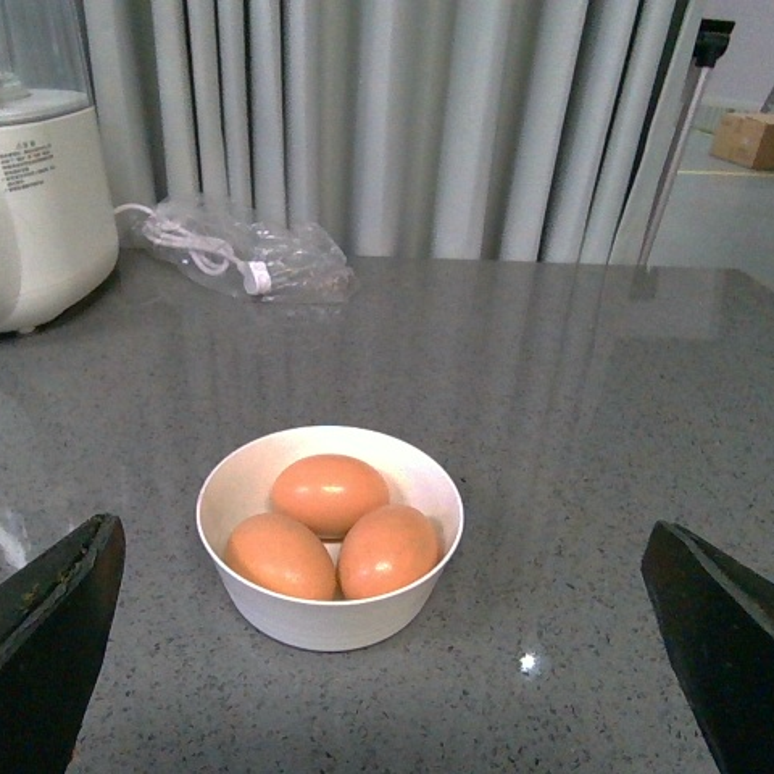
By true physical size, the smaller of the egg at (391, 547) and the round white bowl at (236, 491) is the egg.
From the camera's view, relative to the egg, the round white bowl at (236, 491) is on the left.
